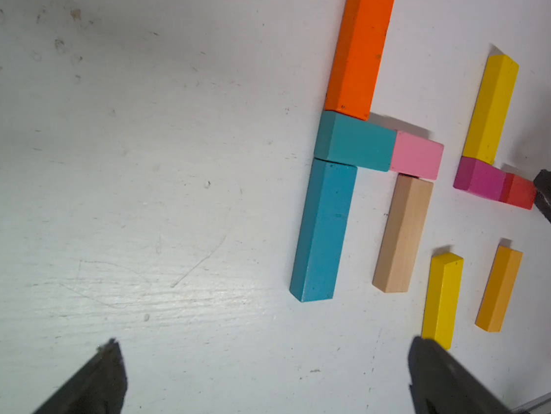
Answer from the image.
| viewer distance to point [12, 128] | 13.7 centimetres |
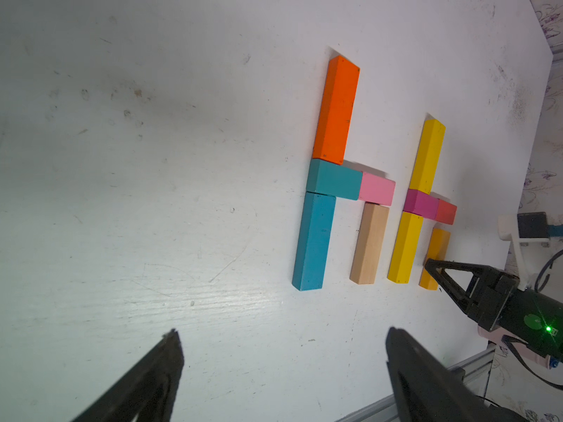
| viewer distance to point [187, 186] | 17.6 centimetres |
